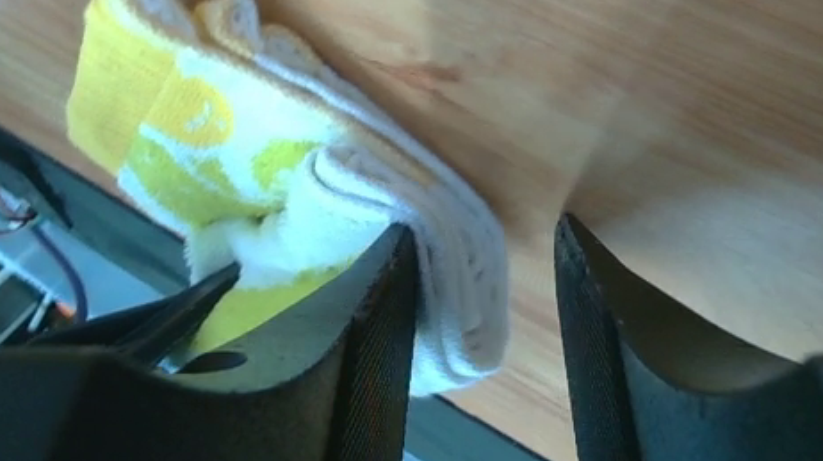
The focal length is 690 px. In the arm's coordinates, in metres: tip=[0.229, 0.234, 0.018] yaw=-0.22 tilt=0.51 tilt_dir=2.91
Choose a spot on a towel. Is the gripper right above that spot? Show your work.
Towel: at (212, 113)
Spot straight below the gripper: (491, 230)
Error right in the picture ≈ -0.067 m
Error up in the picture ≈ 0.012 m
Picture right, in the arm's axes = (cos(yaw), sin(yaw)) = (cos(-0.22), sin(-0.22)) = (0.976, -0.218)
Picture up, in the arm's axes = (-sin(yaw), cos(yaw)) = (0.218, 0.976)
Move = error right * picture right + error up * picture up = -0.067 * (0.976, -0.218) + 0.012 * (0.218, 0.976) = (-0.063, 0.026) m
Goal = tip + move = (0.229, 0.234) + (-0.063, 0.026) = (0.166, 0.260) m
Distance to move = sqrt((-0.063)^2 + 0.026^2) = 0.068 m
Lined up (within 0.02 m)? 0.068 >= 0.02, so no
